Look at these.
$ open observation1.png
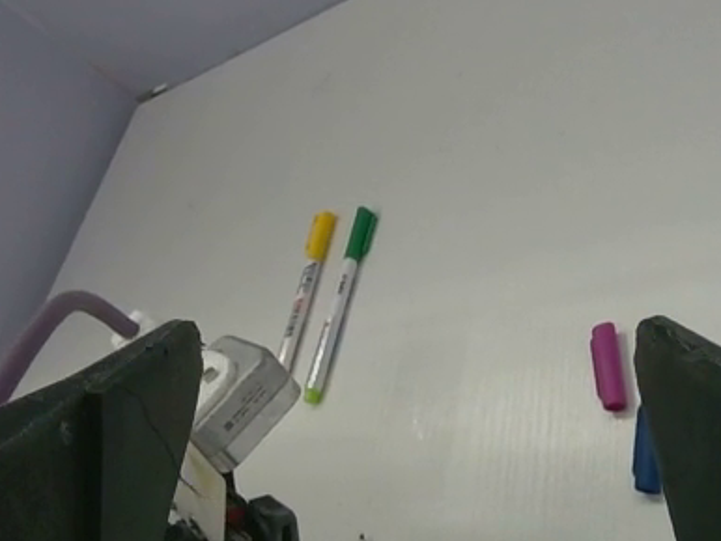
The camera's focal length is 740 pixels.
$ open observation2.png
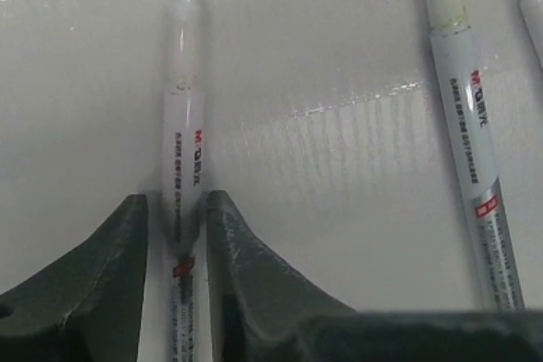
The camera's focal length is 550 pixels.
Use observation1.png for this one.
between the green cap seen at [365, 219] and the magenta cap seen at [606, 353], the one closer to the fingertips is the magenta cap.
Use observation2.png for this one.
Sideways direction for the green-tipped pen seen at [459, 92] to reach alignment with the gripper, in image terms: left.
